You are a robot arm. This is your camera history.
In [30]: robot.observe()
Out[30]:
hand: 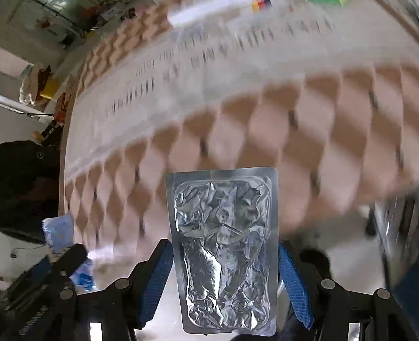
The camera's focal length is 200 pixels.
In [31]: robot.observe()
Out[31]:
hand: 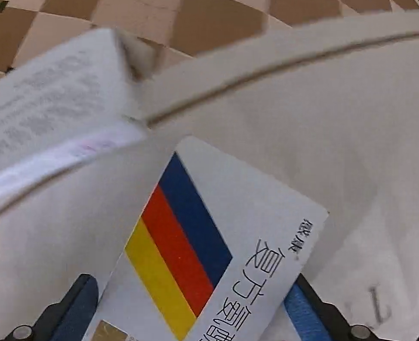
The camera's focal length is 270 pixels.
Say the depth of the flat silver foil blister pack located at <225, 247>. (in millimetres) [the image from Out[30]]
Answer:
approx. 109 millimeters
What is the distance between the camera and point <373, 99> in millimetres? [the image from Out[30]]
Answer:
approx. 200 millimeters
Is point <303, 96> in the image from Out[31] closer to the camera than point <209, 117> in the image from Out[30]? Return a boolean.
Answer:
true
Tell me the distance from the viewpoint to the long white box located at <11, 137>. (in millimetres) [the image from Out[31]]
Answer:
approx. 105 millimeters
